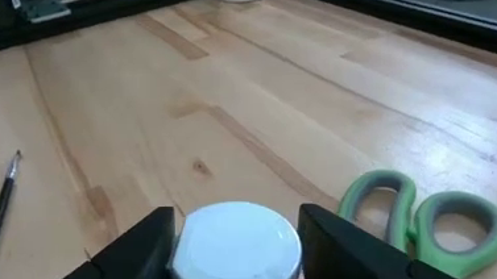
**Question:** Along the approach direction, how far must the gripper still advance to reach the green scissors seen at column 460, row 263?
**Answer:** 58 mm in the pointing direction.

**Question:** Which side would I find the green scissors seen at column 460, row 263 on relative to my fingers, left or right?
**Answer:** Should be right.

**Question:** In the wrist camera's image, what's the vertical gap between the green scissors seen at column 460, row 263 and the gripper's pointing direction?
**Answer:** 50 mm down in the wrist view.

